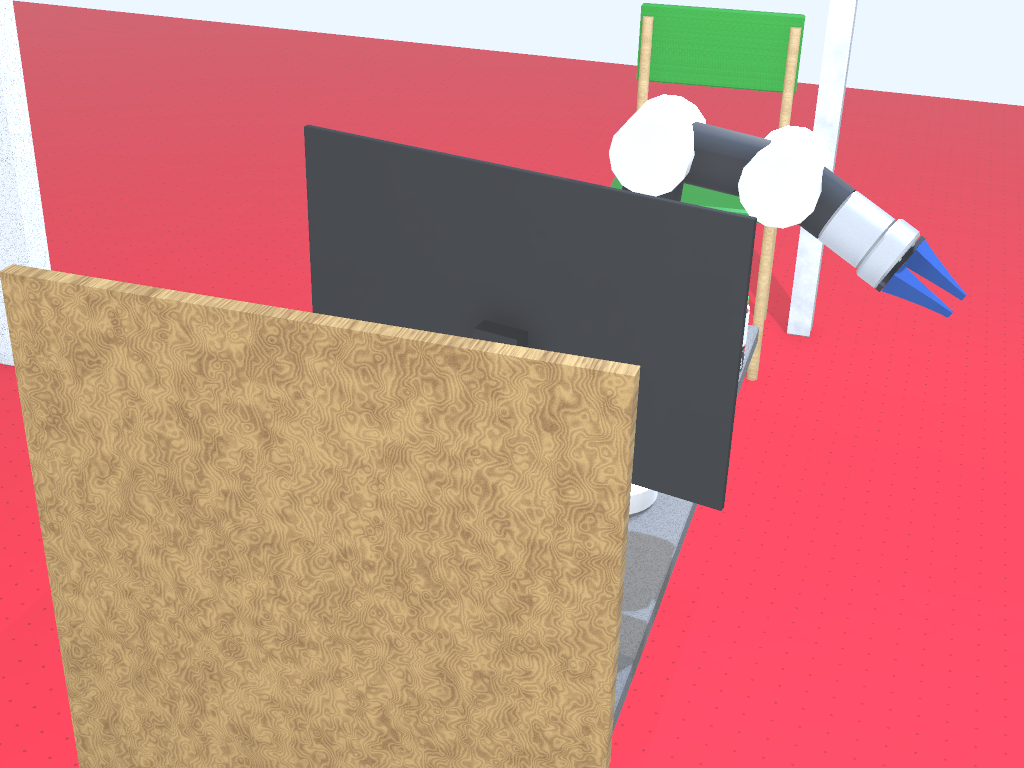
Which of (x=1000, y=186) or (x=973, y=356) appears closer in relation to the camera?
(x=973, y=356)

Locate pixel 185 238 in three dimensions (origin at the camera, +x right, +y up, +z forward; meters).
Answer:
(-1.027, 0.457, 4.312)

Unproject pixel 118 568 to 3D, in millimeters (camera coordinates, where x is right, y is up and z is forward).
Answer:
(-400, -188, 1394)

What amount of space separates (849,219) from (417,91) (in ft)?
14.987

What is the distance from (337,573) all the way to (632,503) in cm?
48.9

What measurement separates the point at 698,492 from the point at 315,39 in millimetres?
5550

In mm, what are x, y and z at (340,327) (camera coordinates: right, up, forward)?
(-148, 49, 1183)

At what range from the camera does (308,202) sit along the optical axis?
1.585 m

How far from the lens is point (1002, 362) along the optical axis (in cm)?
367.3

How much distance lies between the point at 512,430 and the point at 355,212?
0.483m

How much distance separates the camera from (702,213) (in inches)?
52.75

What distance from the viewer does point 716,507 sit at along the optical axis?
147.0 centimetres

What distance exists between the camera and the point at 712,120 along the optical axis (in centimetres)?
557.9

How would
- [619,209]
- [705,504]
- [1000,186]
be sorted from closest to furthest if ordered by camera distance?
[619,209]
[705,504]
[1000,186]

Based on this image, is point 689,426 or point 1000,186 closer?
point 689,426

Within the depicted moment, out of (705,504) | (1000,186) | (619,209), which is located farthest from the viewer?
(1000,186)

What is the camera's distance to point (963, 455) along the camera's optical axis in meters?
3.229

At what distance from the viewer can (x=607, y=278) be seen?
142.4 cm

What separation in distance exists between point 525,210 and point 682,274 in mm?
184

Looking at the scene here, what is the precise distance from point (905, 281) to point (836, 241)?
86 millimetres

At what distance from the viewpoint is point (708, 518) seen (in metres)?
2.963

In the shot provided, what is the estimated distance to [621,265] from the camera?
1409 mm
